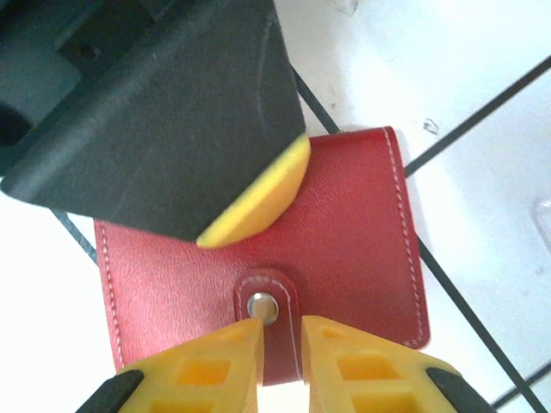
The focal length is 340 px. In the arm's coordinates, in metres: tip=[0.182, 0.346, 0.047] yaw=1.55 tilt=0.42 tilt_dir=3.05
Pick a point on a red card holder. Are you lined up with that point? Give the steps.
Red card holder: pixel (337, 258)
Spot straight below the gripper: (280, 317)
Error right in the image ≈ 0.019 m
Error up in the image ≈ 0.017 m
Image right, in the arm's axes = (cos(yaw), sin(yaw)) = (cos(1.55), sin(1.55)) = (0.021, 1.000)
Image up, in the arm's axes = (-sin(yaw), cos(yaw)) = (-1.000, 0.021)
Move = error right · image right + error up · image up = 0.019 · (0.021, 1.000) + 0.017 · (-1.000, 0.021) = (-0.017, 0.019) m
Goal = tip + move = (0.182, 0.346) + (-0.017, 0.019) = (0.165, 0.365) m
Length of the move = √((-0.017)² + 0.019²) = 0.025 m
Lined up (within 0.02 m)? 0.025 ≥ 0.02, so no
